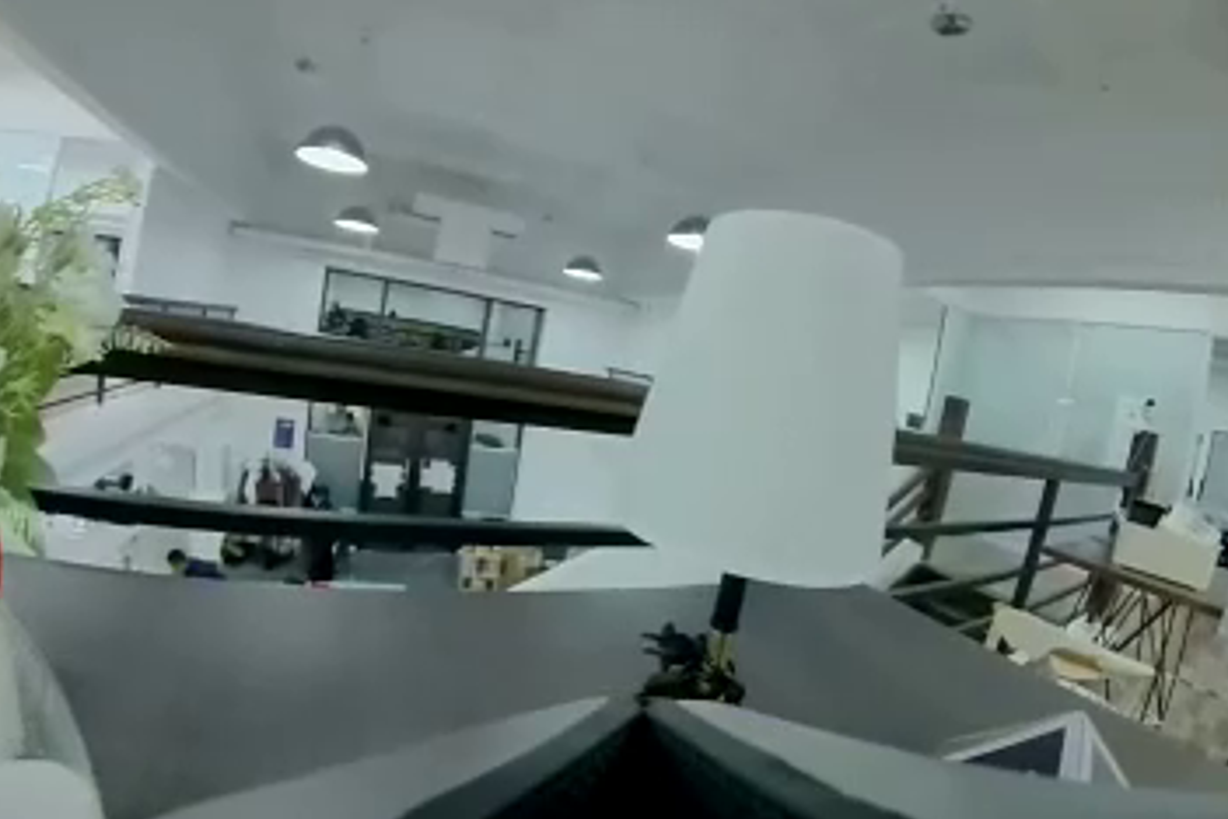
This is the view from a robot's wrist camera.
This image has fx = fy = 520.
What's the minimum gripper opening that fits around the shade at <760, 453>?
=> around 0.121 m
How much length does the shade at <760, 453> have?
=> around 0.172 m
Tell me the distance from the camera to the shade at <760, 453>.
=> around 0.234 m
